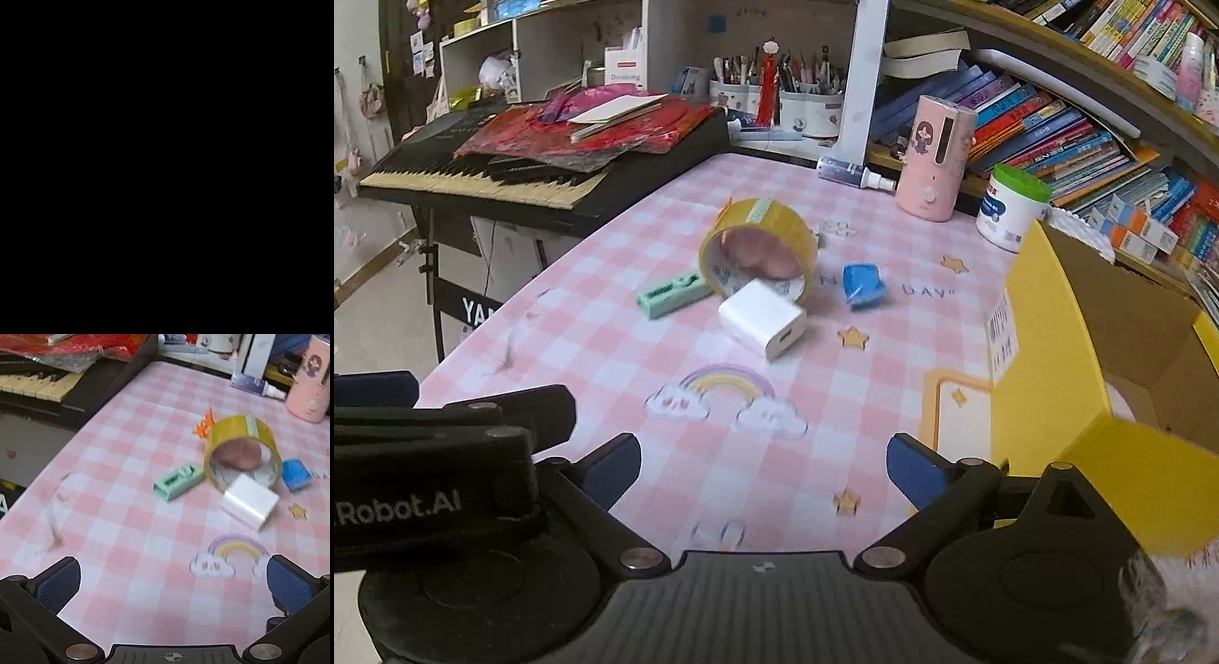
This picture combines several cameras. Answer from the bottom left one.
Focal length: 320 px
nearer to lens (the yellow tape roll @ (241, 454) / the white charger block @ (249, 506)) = white charger block
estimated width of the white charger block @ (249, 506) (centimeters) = 5.4
